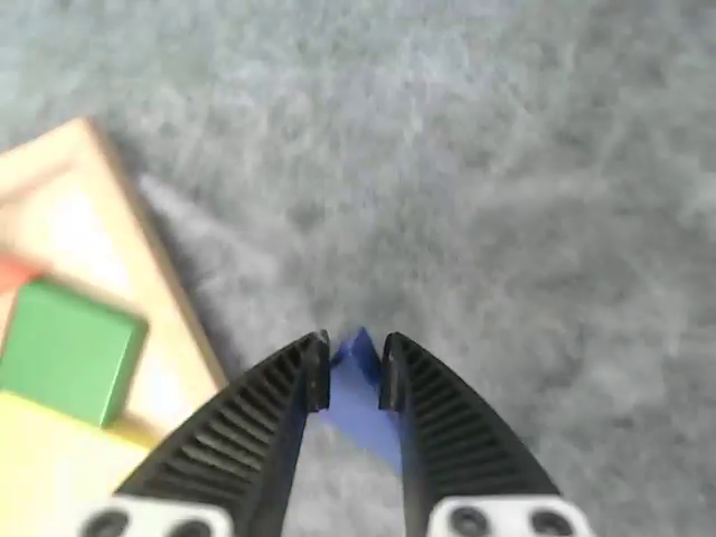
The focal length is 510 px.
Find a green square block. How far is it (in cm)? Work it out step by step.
Pixel: (73, 347)
Edges: (49, 406), (90, 298)
Apparent size = sqrt((90 - 49)^2 + (406 - 298)^2) = 116 px
Real size ≈ 3.4 cm
Distance = focal length * real size / apparent size = 510 * 3.4 / 116 = 14.9 cm
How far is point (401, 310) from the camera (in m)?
0.153
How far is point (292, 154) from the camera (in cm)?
15.0
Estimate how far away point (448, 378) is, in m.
0.112
